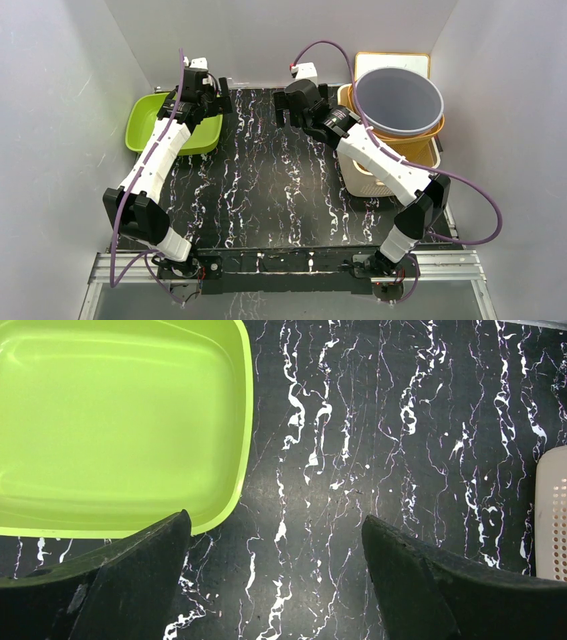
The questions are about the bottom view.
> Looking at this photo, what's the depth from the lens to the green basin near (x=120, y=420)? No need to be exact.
38cm
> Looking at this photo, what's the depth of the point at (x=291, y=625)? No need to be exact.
39cm
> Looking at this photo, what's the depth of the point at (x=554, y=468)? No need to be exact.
42cm
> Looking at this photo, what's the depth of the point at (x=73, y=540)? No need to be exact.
36cm
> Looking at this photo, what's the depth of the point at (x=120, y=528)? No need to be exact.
30cm
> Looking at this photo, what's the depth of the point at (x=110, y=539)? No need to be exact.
37cm
